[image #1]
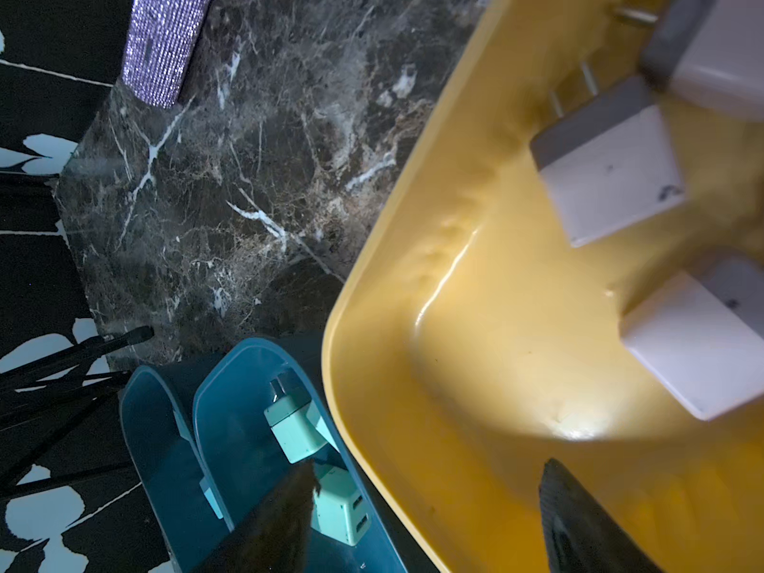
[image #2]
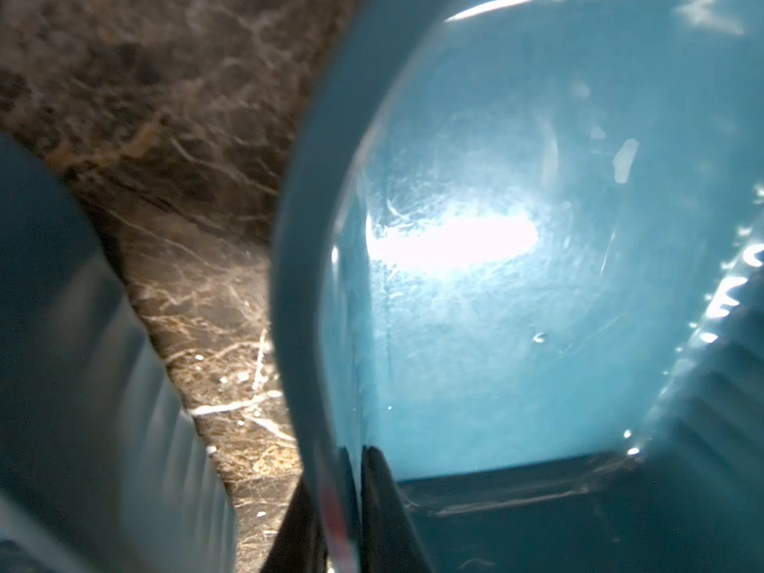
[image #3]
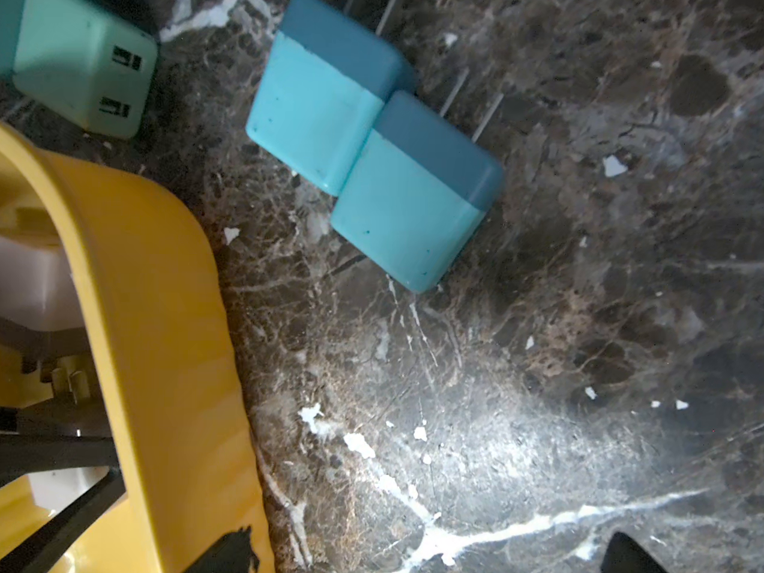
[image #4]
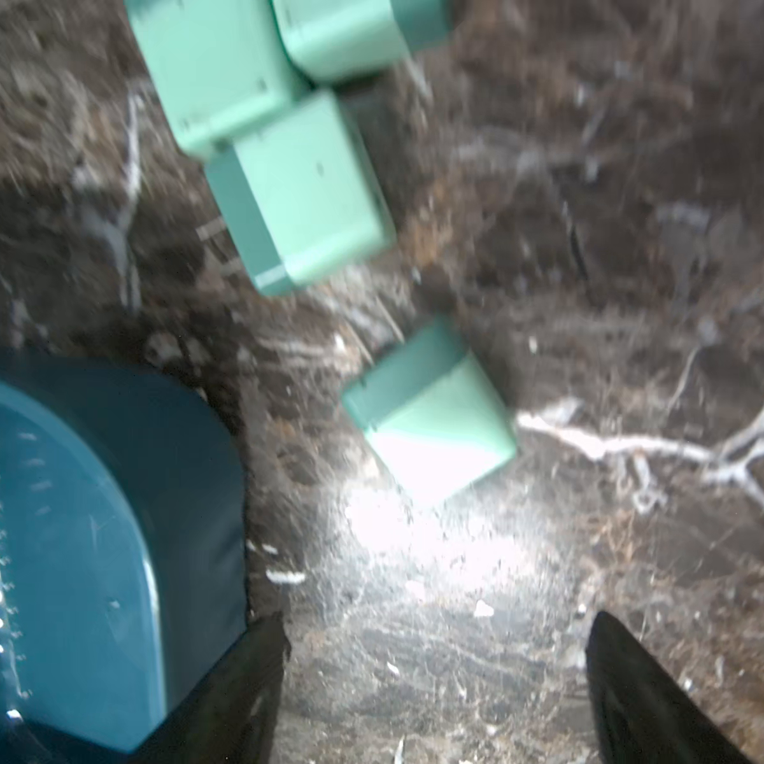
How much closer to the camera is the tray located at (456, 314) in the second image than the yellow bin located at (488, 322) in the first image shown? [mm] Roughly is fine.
60 mm

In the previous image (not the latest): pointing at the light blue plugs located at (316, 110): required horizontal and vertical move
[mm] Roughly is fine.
34 mm to the left, then 84 mm up

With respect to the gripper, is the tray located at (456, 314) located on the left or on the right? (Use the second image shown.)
right

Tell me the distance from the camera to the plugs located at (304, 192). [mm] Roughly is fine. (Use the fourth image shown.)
125 mm

